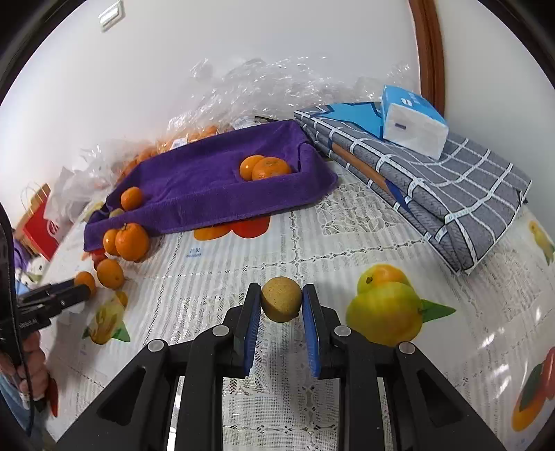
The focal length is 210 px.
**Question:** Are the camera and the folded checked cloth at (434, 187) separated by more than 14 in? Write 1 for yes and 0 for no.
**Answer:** 0

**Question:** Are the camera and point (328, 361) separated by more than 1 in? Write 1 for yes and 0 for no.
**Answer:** 1

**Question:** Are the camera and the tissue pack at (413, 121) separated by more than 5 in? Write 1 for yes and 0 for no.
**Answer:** 1

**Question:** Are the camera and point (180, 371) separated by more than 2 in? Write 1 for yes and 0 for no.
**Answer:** 1

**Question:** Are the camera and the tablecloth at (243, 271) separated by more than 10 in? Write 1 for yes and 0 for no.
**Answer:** 0

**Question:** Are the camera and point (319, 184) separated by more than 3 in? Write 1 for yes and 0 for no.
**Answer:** 1

